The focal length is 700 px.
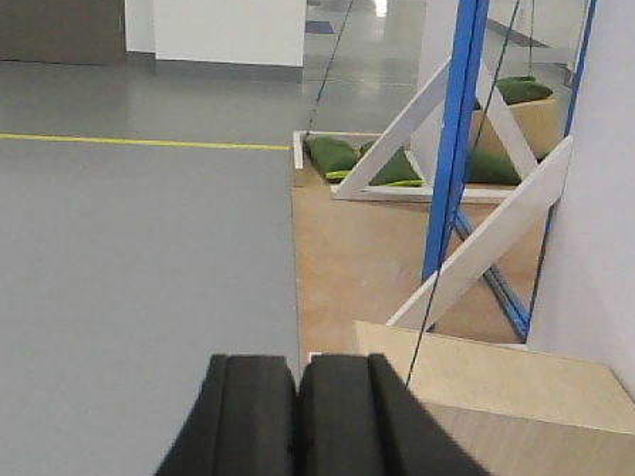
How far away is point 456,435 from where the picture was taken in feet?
3.803

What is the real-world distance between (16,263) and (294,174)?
1.151 metres

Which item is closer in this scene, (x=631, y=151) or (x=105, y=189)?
(x=631, y=151)

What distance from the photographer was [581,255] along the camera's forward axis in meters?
1.518

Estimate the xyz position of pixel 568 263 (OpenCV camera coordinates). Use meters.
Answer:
(0.553, 0.056, 1.575)

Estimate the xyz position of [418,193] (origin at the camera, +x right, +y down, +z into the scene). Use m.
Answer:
(0.398, -0.175, 2.786)

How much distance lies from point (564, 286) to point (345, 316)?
0.606 meters

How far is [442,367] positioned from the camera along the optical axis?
122.9 cm

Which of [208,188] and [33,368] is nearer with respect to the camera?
[33,368]

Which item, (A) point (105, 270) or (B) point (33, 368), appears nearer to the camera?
(B) point (33, 368)

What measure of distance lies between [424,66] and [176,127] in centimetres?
132.2

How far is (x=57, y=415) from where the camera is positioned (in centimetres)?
153.3

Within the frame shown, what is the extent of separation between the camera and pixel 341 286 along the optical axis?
83.52 inches

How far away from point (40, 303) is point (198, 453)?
2.027 m

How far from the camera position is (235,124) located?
146.31 inches

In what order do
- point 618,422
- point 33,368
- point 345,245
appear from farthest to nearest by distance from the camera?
point 345,245 > point 33,368 > point 618,422

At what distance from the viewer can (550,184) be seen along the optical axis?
1.607 m

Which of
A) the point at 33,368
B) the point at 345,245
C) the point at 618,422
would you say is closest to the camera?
the point at 618,422

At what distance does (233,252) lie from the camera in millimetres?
2313

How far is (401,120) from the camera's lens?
2.630 m

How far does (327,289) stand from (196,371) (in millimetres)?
534

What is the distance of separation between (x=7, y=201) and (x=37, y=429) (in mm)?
1365

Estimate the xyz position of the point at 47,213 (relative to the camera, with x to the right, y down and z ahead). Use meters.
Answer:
(-0.976, -0.088, 2.515)
